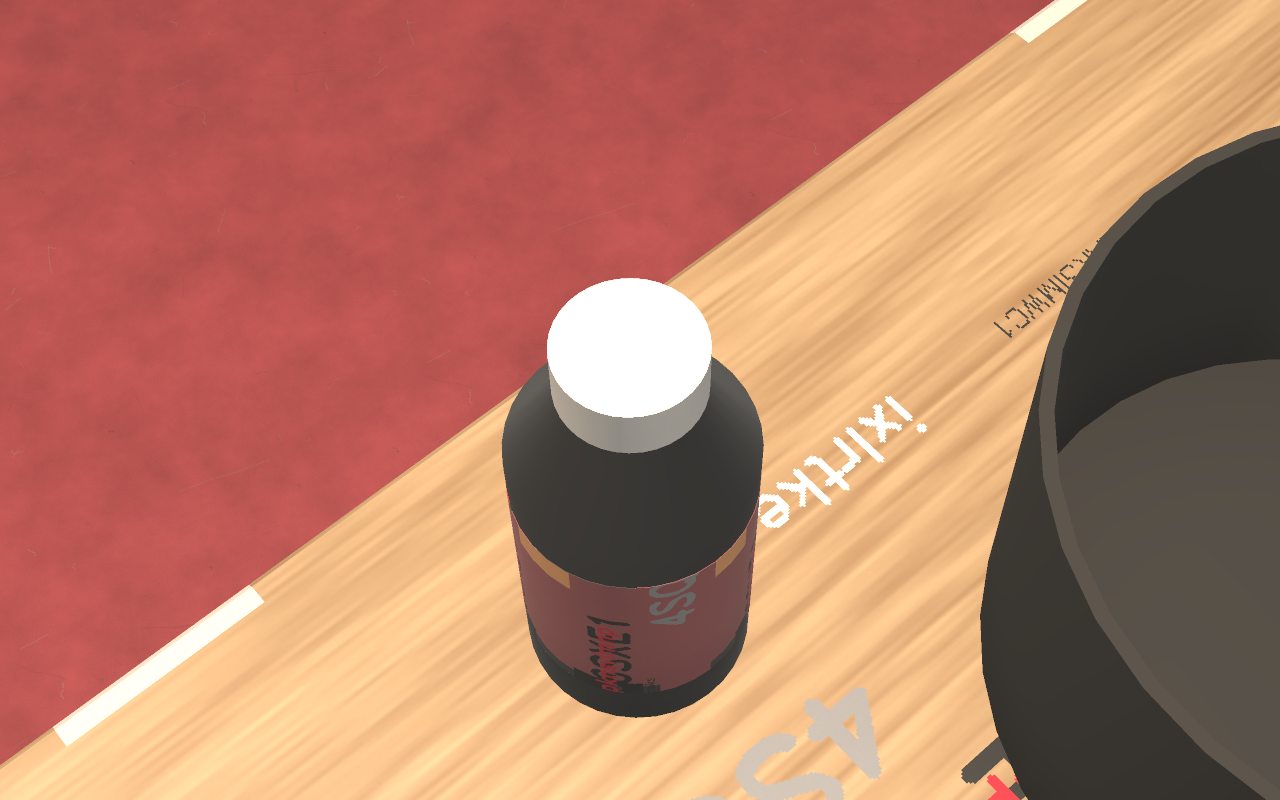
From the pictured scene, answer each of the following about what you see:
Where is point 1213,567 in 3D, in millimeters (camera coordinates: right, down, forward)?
(135, 40, 437)

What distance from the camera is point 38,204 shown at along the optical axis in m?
1.442

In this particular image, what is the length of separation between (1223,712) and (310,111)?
1179 mm

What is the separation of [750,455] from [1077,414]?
0.385 ft

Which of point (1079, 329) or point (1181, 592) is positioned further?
point (1181, 592)

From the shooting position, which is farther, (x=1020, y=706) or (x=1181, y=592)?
(x=1181, y=592)

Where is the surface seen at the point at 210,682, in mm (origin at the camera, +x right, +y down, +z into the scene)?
(-100, 66, 430)

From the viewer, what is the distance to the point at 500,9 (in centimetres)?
153.9

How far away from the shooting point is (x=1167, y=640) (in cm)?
42.7

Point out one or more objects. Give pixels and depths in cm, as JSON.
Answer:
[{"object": "bottle", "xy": [634, 501], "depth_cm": 34.7}]

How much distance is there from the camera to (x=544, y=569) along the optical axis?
373 mm

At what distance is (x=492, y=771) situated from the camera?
418 millimetres

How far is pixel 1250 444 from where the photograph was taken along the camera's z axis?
1.487ft

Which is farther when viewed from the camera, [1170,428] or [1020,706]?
[1170,428]

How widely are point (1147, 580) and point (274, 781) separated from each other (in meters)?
0.207

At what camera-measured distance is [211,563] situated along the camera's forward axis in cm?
128.1

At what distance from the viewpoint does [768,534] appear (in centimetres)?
44.7

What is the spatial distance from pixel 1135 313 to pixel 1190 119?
0.376 feet
